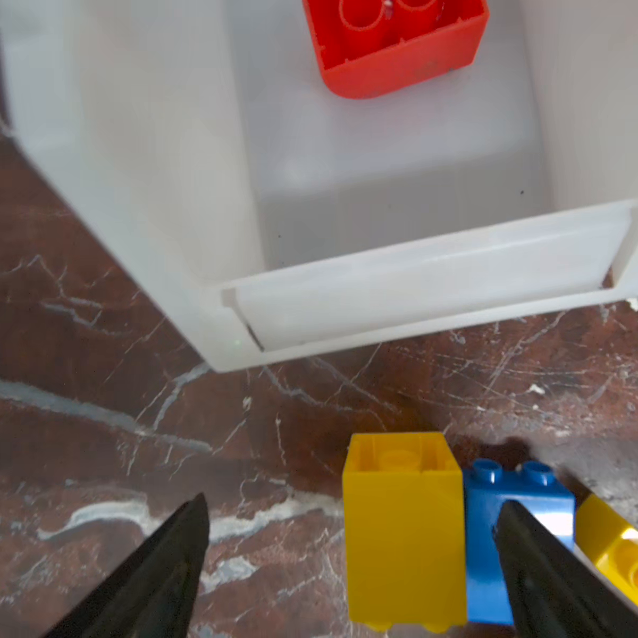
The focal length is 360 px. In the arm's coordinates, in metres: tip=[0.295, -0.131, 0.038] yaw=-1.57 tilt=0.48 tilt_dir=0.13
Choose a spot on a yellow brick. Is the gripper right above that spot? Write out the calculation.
Yellow brick: pixel (403, 529)
Where the gripper would land: (350, 517)
Gap right in the image ≈ 0.014 m
Gap up in the image ≈ -0.002 m
Image right, in the arm's axes = (cos(yaw), sin(yaw)) = (cos(-1.57), sin(-1.57)) = (0.001, -1.000)
Image up, in the arm's axes = (-sin(yaw), cos(yaw)) = (1.000, 0.001)
Move = gap right · image right + gap up · image up = 0.014 · (0.001, -1.000) + (-0.002) · (1.000, 0.001) = (-0.002, -0.014) m
Goal = tip + move = (0.295, -0.131) + (-0.002, -0.014) = (0.293, -0.145) m
Distance to move = √((-0.002)² + (-0.014)²) = 0.014 m
Lined up (within 0.02 m)? 0.014 < 0.02, so yes
